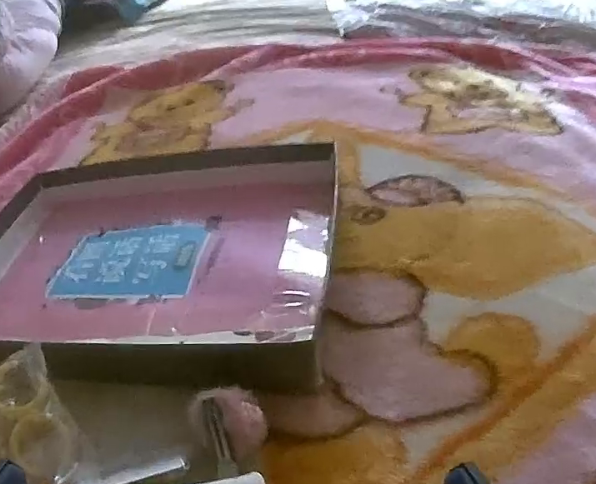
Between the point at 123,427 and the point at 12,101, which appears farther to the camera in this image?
the point at 12,101

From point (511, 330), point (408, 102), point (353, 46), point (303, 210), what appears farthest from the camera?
point (353, 46)

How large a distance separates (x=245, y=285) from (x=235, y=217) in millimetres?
87

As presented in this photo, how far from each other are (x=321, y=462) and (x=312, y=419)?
0.093 ft

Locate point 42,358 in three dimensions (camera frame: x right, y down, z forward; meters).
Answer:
(-0.147, 0.064, 0.264)

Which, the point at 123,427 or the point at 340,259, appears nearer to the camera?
the point at 123,427

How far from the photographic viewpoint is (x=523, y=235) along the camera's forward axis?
0.367 metres

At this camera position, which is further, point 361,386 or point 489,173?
point 489,173

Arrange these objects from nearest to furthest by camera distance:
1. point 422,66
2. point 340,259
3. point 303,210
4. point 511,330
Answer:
point 511,330 → point 340,259 → point 303,210 → point 422,66

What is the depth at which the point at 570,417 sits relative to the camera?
24.1cm

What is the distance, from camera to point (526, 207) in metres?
0.394

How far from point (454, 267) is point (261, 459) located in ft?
0.620

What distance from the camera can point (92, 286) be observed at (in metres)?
0.366

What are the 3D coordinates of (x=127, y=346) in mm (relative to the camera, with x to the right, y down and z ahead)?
(-93, 56, 264)

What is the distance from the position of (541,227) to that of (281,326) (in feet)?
0.726

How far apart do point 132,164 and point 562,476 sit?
42.4 centimetres

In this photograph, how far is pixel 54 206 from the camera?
479 mm

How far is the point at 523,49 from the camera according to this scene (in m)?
0.692

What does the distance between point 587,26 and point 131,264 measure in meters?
0.895

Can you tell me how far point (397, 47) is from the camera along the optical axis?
695 millimetres

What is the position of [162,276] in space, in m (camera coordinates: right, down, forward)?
(-0.099, 0.024, 0.364)

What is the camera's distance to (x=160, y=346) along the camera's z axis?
26.1 cm

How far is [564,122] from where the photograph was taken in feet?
1.681
